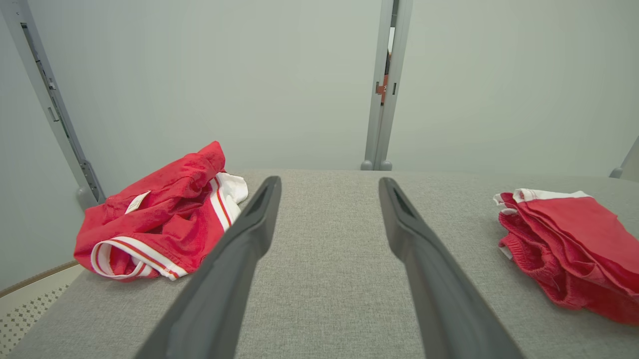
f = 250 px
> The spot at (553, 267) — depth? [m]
0.229 m
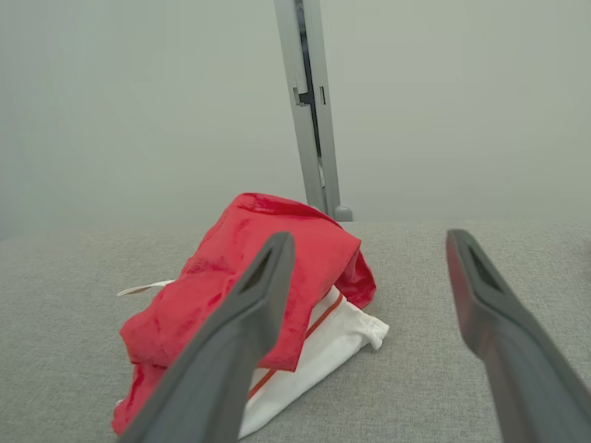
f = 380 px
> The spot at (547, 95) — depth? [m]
0.643 m
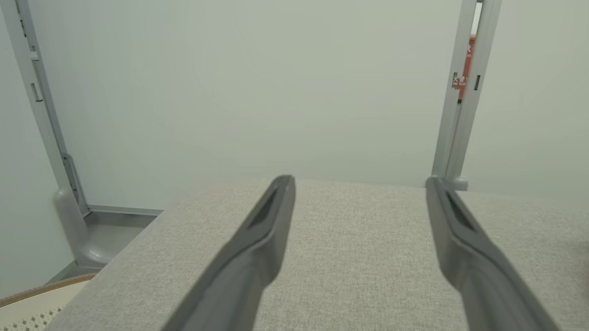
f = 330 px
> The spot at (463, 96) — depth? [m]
0.712 m
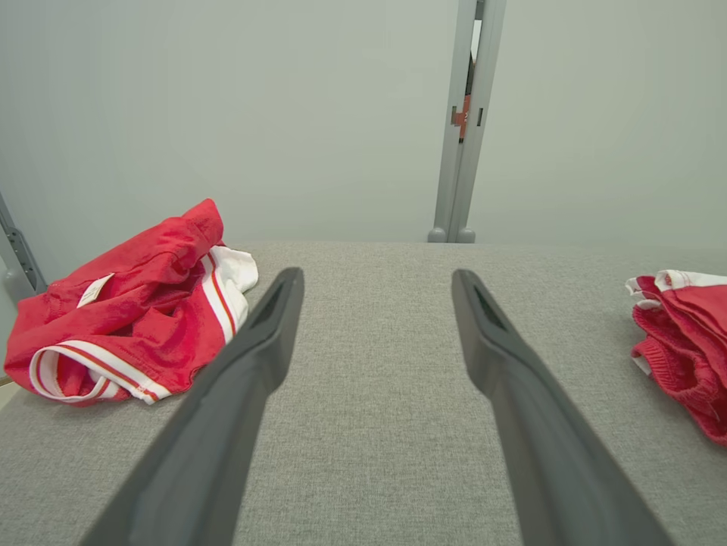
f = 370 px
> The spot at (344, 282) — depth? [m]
0.406 m
